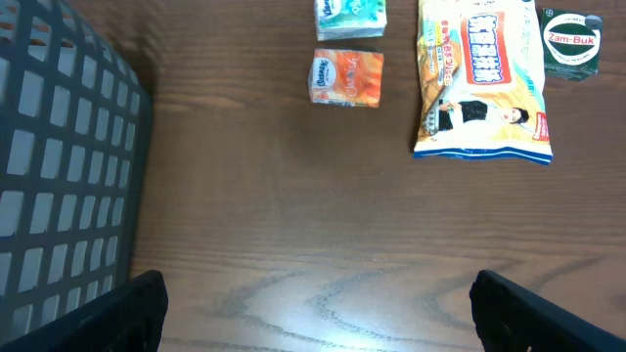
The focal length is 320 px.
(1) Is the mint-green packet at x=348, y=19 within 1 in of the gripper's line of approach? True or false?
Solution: false
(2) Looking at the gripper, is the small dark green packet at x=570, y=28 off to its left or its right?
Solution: The small dark green packet at x=570, y=28? right.
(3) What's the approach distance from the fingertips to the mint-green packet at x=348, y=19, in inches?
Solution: Around 11.7 in to go.
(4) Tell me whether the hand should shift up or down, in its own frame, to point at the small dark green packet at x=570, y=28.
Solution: Move up.
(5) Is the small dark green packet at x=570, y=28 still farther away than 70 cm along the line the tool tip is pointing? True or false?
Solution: false
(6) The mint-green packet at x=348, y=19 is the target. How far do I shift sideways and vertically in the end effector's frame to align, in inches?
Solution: The gripper should go 1.3 in right and 2.9 in up.
